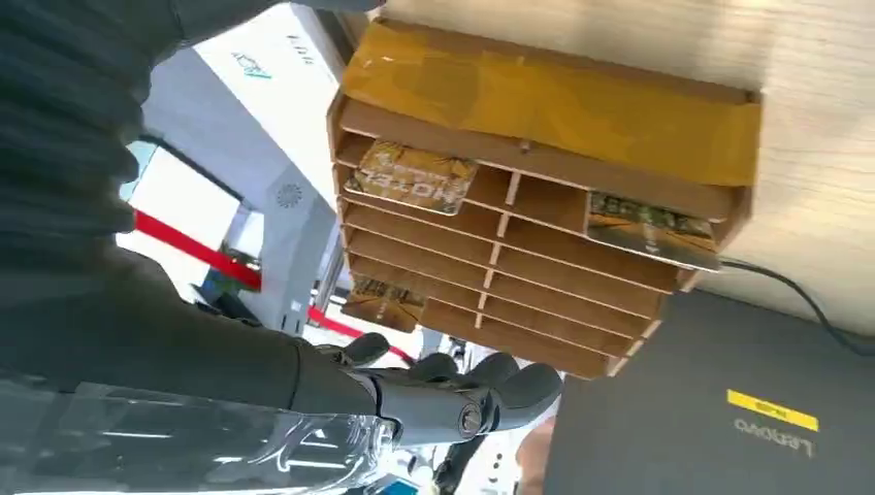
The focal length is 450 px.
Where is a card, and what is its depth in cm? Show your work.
Pixel: (670, 236)
Edge pixels: (586, 214), (716, 249)
Span in pixels = √((716 - 586)² + (249 - 214)²) = 135 px
Real span ≈ 5.5 cm
Distance from the camera = focal length · real span / span in pixels = 450 · 5.5 / 135 = 18.3 cm
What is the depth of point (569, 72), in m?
0.231
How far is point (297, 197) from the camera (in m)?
1.569
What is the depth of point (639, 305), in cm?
26.4
